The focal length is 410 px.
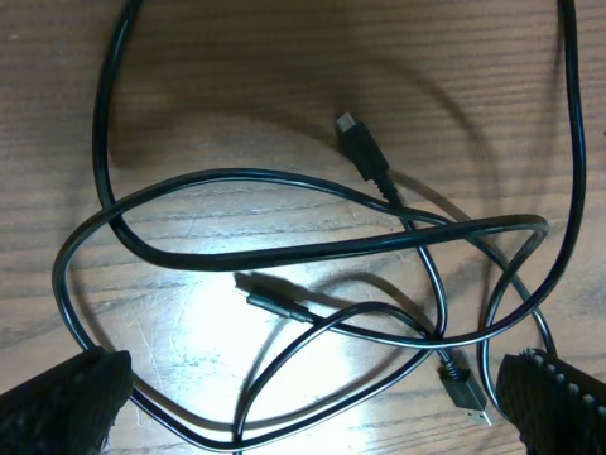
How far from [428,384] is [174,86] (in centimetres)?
17.2

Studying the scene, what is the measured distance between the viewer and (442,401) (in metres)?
0.20

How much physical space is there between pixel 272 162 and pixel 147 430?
12.8 cm

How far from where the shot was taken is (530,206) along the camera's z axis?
181 mm

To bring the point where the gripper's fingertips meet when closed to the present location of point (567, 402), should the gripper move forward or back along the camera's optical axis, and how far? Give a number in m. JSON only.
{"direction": "back", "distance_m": 0.022}

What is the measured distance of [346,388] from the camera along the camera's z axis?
189 mm

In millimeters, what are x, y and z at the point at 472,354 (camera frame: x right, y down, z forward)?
(82, 61, 195)

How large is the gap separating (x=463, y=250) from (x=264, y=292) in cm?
9.0

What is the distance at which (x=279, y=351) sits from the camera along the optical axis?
0.589ft

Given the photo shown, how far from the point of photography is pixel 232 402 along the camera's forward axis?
182 millimetres

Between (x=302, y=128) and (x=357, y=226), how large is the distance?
46mm

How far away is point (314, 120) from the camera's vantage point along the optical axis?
15.9 cm

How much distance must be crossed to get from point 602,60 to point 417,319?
0.14 m

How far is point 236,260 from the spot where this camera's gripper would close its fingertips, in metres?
0.08

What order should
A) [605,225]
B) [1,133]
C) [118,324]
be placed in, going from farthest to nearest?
[605,225] → [118,324] → [1,133]

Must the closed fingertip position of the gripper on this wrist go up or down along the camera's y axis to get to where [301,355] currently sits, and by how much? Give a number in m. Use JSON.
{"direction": "down", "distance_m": 0.023}

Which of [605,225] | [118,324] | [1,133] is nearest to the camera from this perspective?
[1,133]

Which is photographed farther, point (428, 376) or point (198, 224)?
point (428, 376)

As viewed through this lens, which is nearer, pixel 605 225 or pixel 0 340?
pixel 0 340

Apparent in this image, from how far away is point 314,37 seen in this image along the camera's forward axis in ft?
0.50

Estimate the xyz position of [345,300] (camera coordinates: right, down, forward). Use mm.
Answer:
(19, 32, 178)

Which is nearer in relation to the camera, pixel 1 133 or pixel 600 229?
pixel 1 133

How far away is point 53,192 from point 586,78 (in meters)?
0.22

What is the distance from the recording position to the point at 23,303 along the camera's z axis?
0.16 meters

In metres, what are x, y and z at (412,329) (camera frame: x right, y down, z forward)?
(0.050, 0.047, 0.186)

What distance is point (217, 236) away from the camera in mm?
164

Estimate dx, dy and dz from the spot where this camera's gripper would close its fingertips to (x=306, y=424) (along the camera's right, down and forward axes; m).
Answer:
(-0.001, 0.056, 0.092)
